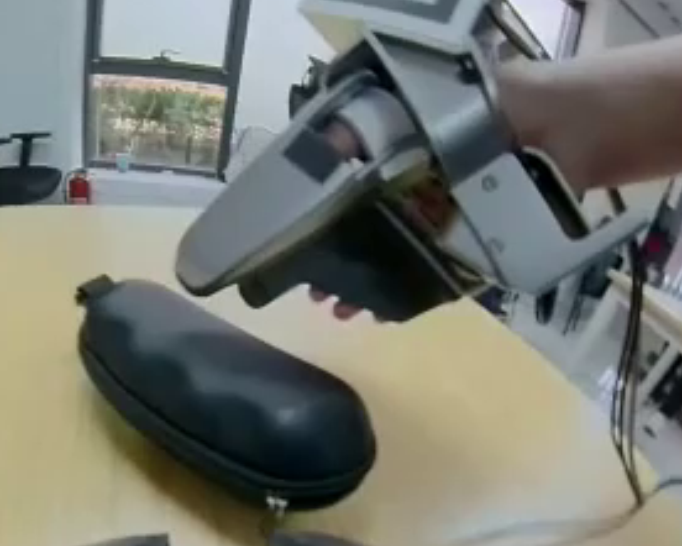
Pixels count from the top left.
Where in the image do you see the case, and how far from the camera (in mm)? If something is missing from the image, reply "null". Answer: (228, 389), 133 mm
